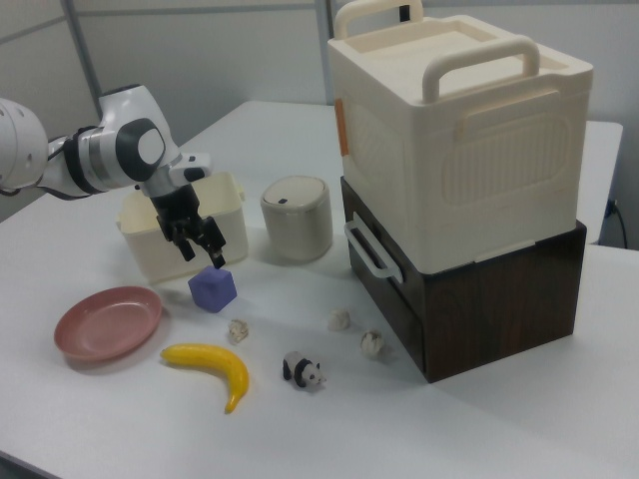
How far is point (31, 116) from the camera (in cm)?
70.4
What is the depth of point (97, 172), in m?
0.898
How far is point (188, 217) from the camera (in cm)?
105.4
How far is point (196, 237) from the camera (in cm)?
107.5
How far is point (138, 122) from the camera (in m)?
0.928
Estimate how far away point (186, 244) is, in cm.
115.5
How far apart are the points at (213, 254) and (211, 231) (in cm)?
5.1
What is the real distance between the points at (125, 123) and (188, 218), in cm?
21.1
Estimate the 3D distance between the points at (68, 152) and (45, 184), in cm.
5.9
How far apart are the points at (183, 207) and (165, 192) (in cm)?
4.4
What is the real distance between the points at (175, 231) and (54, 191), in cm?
23.1
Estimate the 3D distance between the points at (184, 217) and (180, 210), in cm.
1.5
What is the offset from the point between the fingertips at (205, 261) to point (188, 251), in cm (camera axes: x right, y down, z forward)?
-3.6, -1.8, 2.1
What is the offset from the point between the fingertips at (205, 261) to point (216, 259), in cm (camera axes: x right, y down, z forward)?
2.9, -0.5, -4.8
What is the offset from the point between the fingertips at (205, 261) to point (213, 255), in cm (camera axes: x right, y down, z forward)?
2.4, -1.3, -5.1
